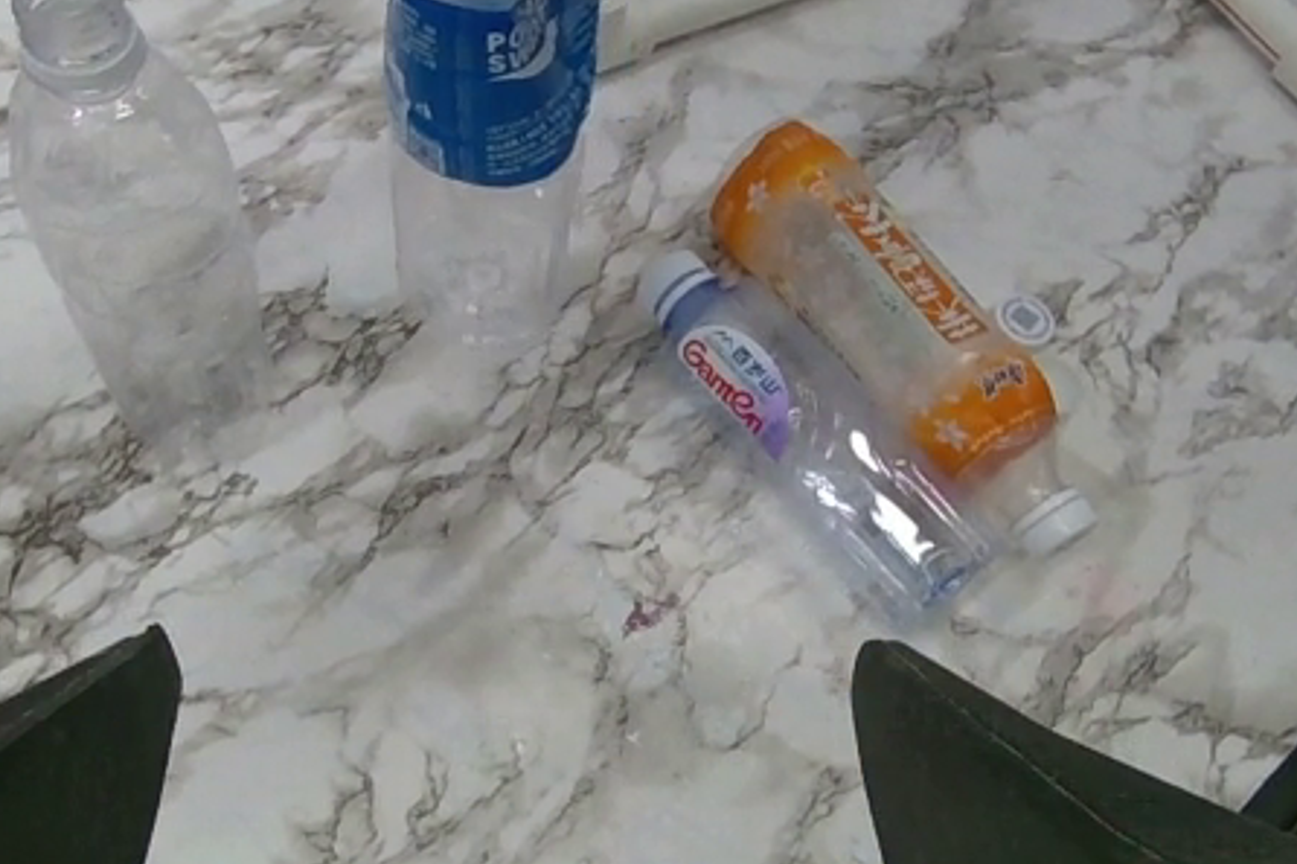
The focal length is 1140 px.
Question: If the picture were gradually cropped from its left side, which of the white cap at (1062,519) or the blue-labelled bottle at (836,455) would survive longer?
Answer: The white cap

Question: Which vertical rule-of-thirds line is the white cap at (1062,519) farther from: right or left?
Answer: Left

